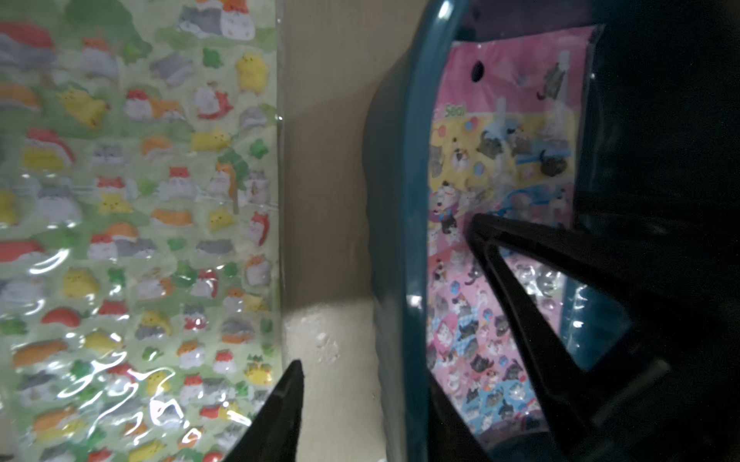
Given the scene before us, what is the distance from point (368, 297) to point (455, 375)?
0.07m

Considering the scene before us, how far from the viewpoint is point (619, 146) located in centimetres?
13.5

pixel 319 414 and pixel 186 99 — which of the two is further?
pixel 319 414

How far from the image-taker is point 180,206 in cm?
9.8

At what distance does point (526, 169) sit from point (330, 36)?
0.11 m

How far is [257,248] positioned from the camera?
10.9 cm

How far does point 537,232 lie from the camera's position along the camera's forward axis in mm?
102

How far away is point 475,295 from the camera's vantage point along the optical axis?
0.14m

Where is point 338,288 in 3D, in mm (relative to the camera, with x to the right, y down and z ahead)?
(-9, 29, 124)

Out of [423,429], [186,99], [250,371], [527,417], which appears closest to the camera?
[423,429]

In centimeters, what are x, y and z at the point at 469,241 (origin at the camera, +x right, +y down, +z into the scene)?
(5.6, 0.8, 12.9)

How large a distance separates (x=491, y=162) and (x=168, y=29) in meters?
0.14

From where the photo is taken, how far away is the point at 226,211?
0.10 metres

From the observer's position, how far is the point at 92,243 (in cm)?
9.3

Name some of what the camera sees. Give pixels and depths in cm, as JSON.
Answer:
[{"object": "green sheet", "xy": [140, 223], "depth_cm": 9.6}]

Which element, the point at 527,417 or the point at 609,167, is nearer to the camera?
the point at 609,167

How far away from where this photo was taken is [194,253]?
103mm

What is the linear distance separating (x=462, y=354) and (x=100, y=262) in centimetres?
17.2
